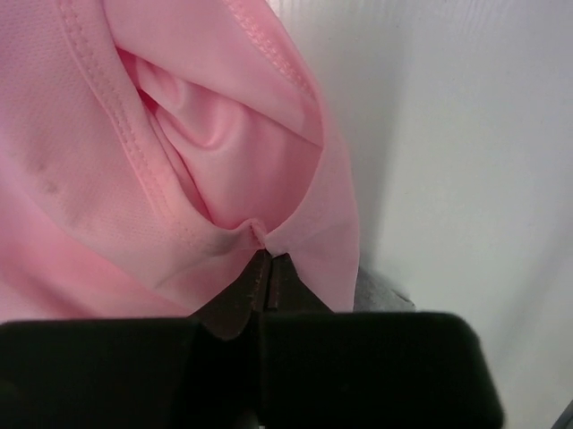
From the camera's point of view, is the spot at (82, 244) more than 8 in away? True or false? False
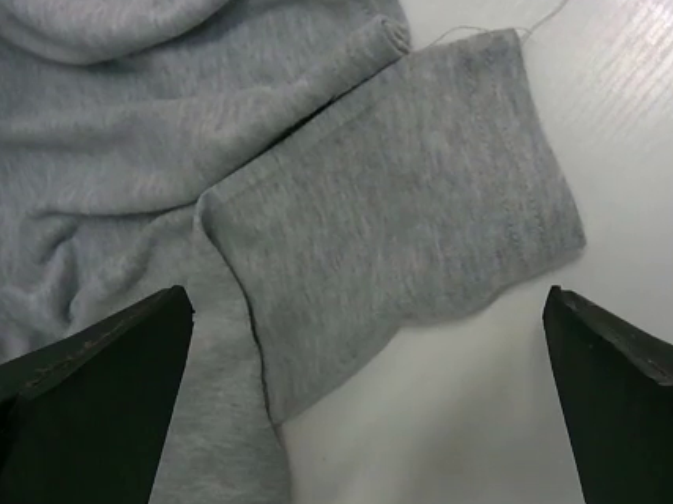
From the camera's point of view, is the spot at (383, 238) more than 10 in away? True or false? False
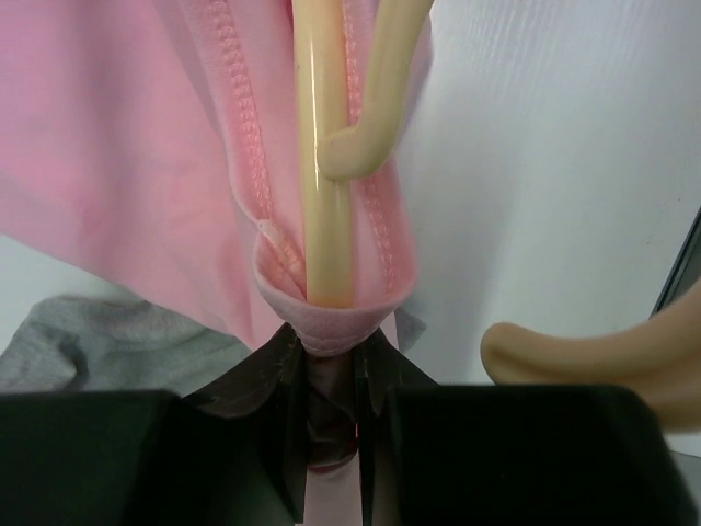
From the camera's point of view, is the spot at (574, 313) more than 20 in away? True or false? False
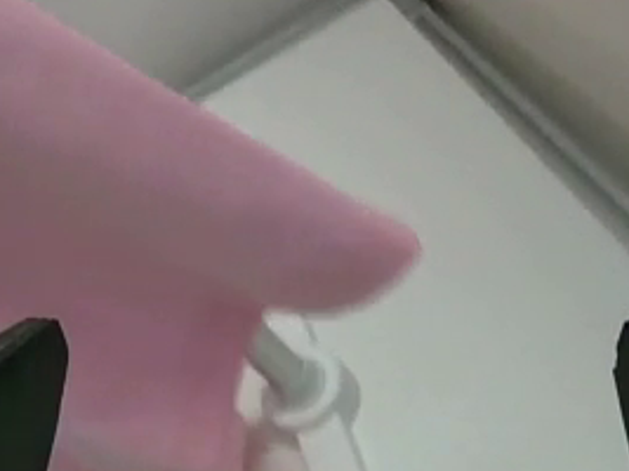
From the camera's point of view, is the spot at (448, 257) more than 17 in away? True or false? True
